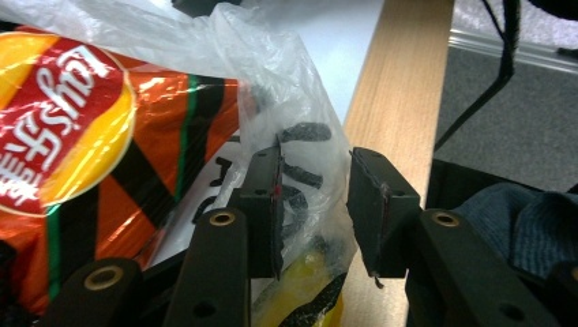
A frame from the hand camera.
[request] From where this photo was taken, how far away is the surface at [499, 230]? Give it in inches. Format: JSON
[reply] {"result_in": 7.4}
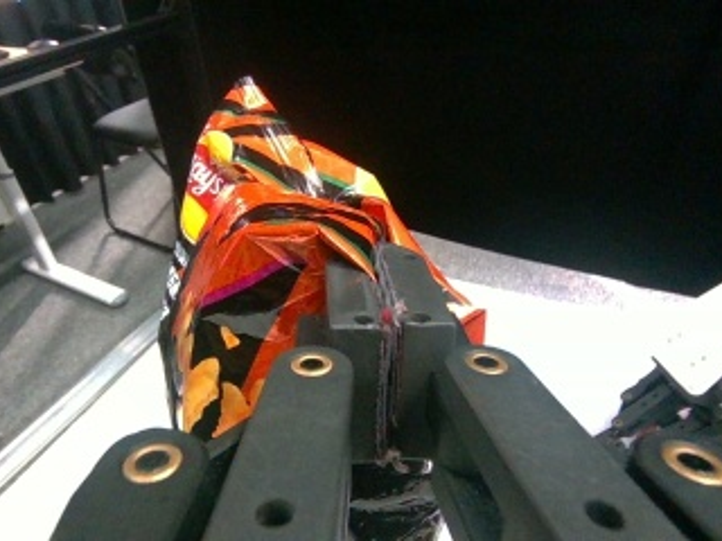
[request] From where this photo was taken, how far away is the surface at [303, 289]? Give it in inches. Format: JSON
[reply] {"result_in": 4.4}
